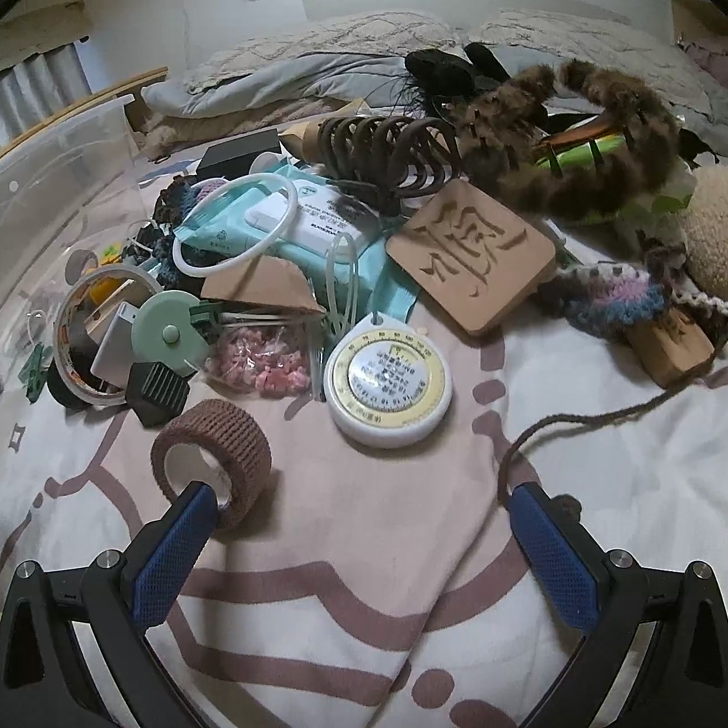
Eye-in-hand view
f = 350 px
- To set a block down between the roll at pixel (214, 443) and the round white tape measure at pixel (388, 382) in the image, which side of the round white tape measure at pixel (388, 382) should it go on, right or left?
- left
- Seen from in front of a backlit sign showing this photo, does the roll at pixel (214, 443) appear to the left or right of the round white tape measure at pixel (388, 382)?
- left
